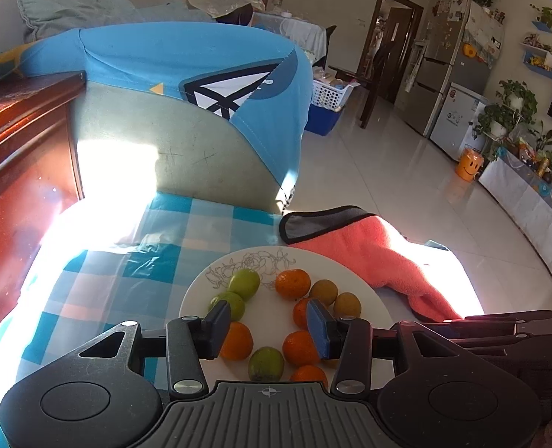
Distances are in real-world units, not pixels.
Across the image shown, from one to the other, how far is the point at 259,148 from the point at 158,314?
22.2 cm

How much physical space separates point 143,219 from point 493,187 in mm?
2561

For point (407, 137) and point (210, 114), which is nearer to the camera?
point (210, 114)

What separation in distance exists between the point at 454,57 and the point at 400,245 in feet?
9.970

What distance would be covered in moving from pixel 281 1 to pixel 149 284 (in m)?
4.722

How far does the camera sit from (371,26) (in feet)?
11.645

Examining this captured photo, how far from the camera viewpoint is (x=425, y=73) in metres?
2.586

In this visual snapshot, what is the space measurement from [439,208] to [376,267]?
1.389m

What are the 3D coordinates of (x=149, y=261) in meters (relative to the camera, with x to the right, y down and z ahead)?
(-0.136, 0.040, 0.275)

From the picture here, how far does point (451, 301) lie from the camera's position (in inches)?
10.80

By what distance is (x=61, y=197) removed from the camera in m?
0.288

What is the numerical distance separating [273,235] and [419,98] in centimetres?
328.2

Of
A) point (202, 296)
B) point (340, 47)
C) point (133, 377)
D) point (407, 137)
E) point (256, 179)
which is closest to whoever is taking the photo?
point (133, 377)

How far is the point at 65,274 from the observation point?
0.232 meters

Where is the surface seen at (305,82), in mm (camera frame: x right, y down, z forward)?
(36, -171, 302)

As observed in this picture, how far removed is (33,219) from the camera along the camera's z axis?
227 mm

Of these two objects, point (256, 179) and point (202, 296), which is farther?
point (256, 179)

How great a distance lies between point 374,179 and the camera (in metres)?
1.430

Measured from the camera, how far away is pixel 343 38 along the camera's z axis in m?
3.690

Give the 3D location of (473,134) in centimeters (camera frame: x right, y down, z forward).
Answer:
(186.1, -87.2, 203.3)

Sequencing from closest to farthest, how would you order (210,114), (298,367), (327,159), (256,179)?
(298,367) < (210,114) < (256,179) < (327,159)

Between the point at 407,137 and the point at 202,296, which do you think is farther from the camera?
the point at 407,137

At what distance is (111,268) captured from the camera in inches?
10.07
